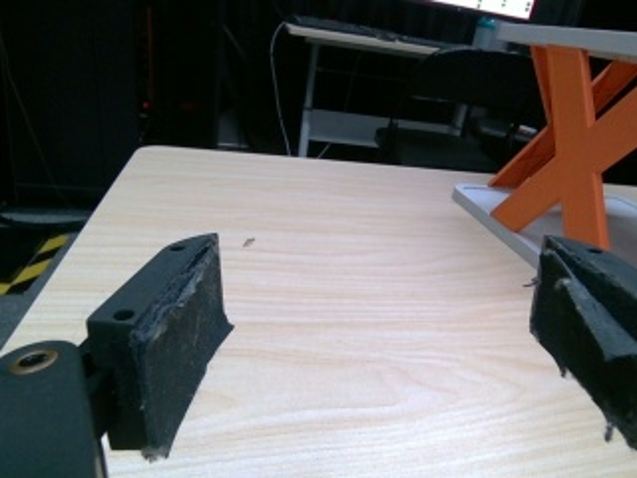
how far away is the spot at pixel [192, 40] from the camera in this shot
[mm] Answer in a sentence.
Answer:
Along the camera's viewing axis, the spot at pixel [192, 40] is 1677 mm out.
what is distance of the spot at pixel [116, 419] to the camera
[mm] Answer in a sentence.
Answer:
The spot at pixel [116, 419] has a depth from the camera of 69 mm.
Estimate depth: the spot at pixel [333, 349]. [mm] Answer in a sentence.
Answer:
The spot at pixel [333, 349] appears at a camera distance of 225 mm.
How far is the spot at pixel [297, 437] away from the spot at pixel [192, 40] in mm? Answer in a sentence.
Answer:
Taking depth into account, the spot at pixel [297, 437] and the spot at pixel [192, 40] are 1784 mm apart.
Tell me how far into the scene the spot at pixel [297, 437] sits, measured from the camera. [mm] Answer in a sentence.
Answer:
The spot at pixel [297, 437] lies at roughly 175 mm from the camera.
